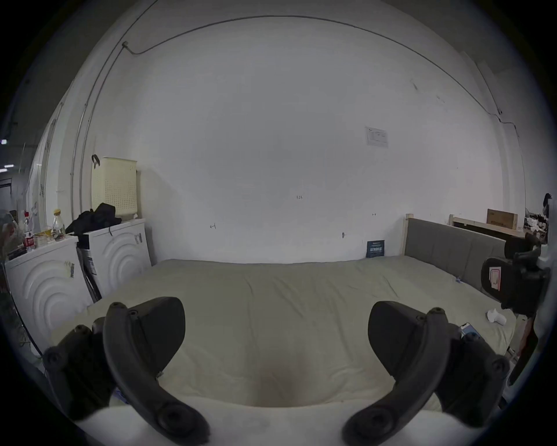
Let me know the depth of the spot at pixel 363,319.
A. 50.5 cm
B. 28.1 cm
A
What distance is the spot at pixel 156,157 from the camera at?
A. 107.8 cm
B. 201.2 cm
A
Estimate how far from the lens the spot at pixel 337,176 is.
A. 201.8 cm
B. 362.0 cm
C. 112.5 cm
C
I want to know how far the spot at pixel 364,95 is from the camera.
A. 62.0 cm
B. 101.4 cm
B
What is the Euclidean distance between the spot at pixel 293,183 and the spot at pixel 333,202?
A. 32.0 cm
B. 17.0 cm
A
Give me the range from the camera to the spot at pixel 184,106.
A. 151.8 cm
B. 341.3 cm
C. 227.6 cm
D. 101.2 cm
D
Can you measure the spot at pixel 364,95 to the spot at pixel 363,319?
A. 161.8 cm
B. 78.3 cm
A
